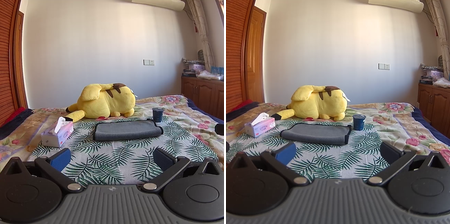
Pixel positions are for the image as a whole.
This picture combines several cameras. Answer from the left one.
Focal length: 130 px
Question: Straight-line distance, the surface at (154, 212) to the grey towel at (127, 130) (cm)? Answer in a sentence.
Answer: From the surface at (154, 212) to the grey towel at (127, 130) it is 51.4 centimeters.

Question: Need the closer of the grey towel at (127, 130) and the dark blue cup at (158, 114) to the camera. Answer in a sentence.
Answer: When the grey towel at (127, 130) and the dark blue cup at (158, 114) are compared by distance to the camera, the closer is the grey towel.

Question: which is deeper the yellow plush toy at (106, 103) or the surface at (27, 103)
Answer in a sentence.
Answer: Of the yellow plush toy at (106, 103) and the surface at (27, 103), the one farther from the camera is the surface at (27, 103).

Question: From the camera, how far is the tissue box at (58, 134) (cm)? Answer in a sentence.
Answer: Relative to the camera, the tissue box at (58, 134) sits at a depth of 44.9 centimeters.

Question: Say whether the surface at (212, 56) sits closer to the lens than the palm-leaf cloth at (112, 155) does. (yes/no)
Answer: no

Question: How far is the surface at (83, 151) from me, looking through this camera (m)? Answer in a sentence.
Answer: The distance between the lens and the surface at (83, 151) is 0.415 meters.

